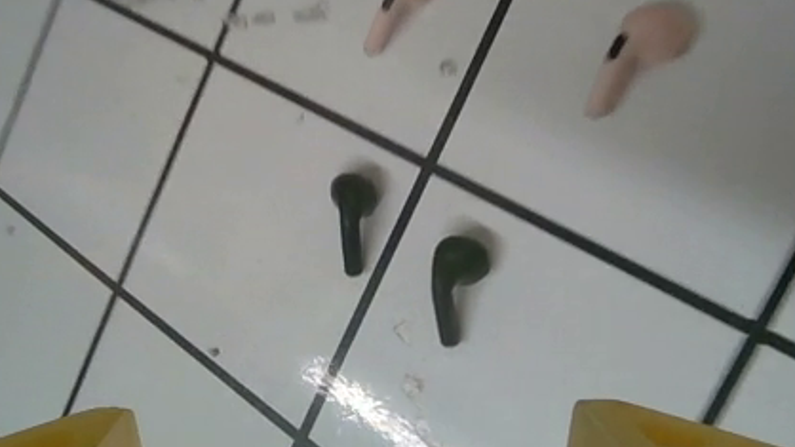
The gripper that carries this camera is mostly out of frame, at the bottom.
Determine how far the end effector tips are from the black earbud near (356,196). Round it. 6 in.
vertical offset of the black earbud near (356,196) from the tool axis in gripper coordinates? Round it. Down 2 in.
